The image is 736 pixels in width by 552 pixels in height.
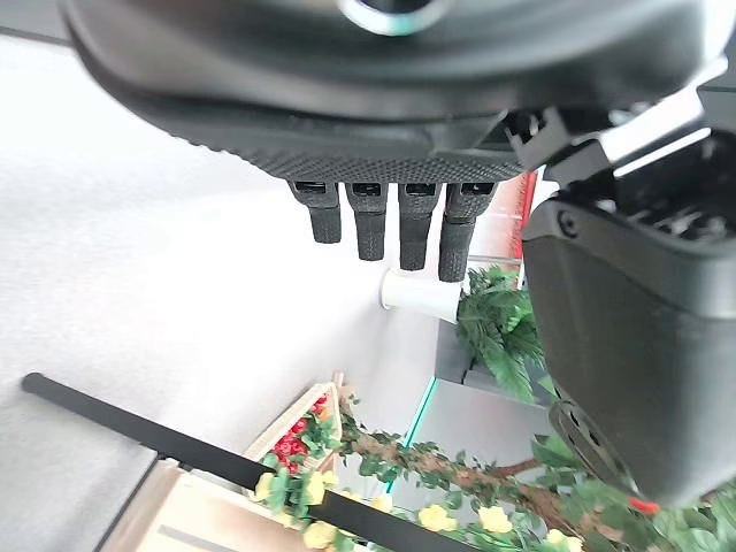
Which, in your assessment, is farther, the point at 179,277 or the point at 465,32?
the point at 179,277

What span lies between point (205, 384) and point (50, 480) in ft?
1.068

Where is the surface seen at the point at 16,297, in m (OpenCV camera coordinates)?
(-0.541, 0.015, 0.505)

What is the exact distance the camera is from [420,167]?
0.076 m

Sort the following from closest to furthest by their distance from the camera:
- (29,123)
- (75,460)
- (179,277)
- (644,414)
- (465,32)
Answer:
(465,32) → (644,414) → (29,123) → (75,460) → (179,277)

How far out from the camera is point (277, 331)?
1.109m

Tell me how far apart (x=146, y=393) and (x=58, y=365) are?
186mm

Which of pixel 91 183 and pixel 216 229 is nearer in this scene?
pixel 91 183

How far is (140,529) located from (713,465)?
44.8 cm

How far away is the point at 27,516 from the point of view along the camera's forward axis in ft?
1.788

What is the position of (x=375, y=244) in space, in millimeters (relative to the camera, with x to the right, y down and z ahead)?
(-5, -20, 163)

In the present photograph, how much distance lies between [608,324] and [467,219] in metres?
0.085

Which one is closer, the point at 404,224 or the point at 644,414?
the point at 644,414

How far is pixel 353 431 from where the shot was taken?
139.1 centimetres

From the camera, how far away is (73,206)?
1.826ft

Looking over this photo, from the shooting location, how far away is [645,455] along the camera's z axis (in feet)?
0.225

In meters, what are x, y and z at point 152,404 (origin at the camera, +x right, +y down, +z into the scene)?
(-0.495, 0.248, 0.738)

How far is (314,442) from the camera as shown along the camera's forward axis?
3.820ft

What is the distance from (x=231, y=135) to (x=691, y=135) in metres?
0.070

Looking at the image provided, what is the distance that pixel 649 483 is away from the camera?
71 millimetres

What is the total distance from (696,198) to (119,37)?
0.083 metres

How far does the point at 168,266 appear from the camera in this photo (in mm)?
726

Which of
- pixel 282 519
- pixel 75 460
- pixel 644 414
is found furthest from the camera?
pixel 75 460
